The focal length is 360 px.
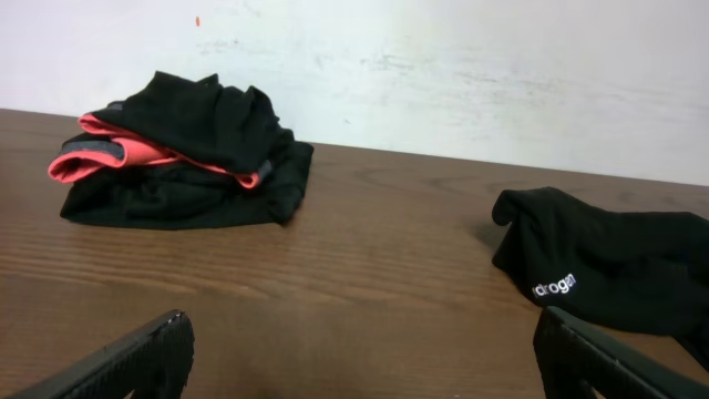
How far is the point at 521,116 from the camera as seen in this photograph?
1.996ft

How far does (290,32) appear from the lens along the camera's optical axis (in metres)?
0.53

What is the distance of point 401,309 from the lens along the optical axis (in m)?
0.33

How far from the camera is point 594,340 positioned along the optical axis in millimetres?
74

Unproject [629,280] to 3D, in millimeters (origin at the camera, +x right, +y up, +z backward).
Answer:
(263, -78, -344)

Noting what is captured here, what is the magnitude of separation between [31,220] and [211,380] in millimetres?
275

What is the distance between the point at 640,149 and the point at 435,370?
628 mm

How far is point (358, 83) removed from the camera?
569mm

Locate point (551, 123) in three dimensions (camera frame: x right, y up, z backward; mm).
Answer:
(334, 132, -617)

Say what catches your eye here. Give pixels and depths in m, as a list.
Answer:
- white wall (444, 67): 0.561 m

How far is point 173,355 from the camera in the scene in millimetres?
85

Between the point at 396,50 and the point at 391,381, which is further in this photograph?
the point at 396,50

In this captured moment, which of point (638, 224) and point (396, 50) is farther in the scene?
point (396, 50)

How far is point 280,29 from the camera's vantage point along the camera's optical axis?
525 mm

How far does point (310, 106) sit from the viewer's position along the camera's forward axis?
585 millimetres

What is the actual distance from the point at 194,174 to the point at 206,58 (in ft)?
0.89

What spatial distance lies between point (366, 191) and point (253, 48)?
0.903ft

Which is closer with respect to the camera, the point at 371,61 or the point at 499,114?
the point at 371,61
